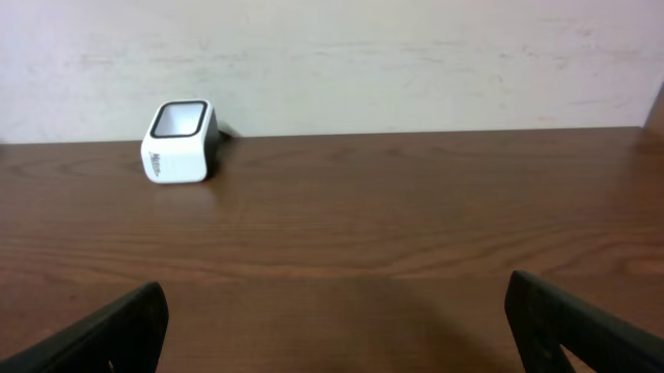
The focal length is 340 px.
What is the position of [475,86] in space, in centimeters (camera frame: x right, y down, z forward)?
(24.8, -16.7, 56.7)

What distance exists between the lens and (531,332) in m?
0.086

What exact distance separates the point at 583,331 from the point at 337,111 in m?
0.546

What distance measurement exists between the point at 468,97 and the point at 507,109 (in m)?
0.076

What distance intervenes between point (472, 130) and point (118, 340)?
62.9 centimetres

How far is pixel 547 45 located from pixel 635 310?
42.8cm

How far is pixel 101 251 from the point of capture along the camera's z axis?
36.3 centimetres

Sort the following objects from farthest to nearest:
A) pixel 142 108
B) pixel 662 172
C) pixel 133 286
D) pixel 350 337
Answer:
1. pixel 142 108
2. pixel 662 172
3. pixel 133 286
4. pixel 350 337

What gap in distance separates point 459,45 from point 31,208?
2.162ft

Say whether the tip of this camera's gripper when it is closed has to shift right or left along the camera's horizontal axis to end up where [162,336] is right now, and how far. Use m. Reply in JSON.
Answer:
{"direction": "left", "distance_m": 0.046}

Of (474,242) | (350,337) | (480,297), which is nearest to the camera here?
(350,337)

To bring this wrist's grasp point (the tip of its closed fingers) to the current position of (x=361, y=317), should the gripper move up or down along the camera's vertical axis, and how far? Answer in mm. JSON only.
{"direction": "down", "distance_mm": 75}

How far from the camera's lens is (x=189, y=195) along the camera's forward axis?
0.453m

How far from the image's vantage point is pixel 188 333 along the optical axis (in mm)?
273

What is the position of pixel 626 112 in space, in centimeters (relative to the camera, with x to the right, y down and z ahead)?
(52.3, -12.8, 58.7)

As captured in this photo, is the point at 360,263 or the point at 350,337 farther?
the point at 360,263

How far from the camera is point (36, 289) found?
12.57 inches

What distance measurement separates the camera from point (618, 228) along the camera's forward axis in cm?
36.2

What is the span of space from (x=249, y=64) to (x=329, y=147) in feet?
0.619

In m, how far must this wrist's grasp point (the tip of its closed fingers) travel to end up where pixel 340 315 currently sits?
0.202

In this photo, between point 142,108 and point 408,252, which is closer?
point 408,252

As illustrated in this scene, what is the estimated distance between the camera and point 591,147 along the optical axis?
53.2cm

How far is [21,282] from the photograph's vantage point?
32.8cm

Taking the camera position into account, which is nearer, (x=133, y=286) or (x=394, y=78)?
(x=133, y=286)

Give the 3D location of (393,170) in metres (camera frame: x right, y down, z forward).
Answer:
(0.094, -0.021, 0.491)

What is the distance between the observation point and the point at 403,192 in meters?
0.440

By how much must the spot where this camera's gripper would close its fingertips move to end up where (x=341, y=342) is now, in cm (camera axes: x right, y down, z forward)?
(1.0, 8.8, 16.6)
